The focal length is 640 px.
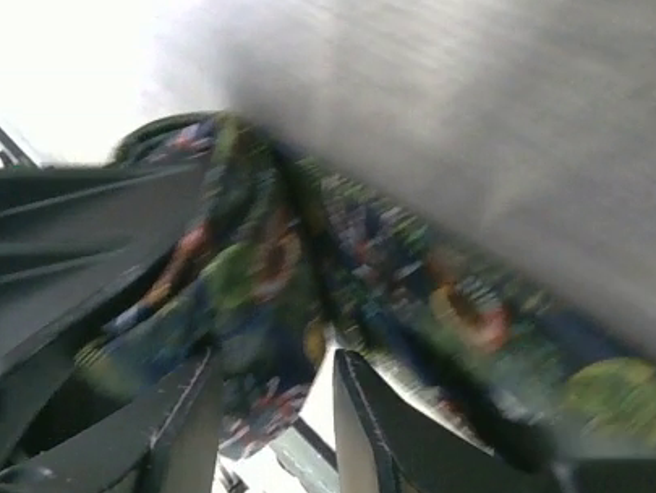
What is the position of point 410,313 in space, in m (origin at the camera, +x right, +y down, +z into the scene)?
(0.017, 0.014, 0.135)

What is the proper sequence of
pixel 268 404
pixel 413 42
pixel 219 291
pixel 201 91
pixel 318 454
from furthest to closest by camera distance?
pixel 318 454 > pixel 201 91 > pixel 268 404 > pixel 219 291 > pixel 413 42

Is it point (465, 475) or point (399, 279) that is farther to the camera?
point (399, 279)

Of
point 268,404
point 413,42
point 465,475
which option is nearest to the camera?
point 465,475

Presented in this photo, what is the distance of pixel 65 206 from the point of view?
0.497 ft

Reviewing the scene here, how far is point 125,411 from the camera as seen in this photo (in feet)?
0.32

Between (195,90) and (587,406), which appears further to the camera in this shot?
(195,90)

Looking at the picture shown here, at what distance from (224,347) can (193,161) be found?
0.144ft

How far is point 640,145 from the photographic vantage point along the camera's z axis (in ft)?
0.28

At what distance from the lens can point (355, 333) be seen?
0.16m

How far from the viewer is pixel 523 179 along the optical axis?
0.10 m

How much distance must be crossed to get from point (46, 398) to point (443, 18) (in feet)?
0.34

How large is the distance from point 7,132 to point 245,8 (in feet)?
1.73

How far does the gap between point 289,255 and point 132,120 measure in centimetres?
13.4

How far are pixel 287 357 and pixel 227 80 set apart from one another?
0.07m

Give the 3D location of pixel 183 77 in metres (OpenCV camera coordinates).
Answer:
(-0.042, -0.049, 0.184)

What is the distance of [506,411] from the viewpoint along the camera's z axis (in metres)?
0.12

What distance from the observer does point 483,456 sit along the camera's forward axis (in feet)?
0.27

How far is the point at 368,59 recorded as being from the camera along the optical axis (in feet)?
0.38

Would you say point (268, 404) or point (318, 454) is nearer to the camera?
point (268, 404)

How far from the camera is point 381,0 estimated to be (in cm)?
10.5

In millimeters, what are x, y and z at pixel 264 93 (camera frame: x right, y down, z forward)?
(-15, -36, 153)

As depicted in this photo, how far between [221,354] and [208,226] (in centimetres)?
2.9
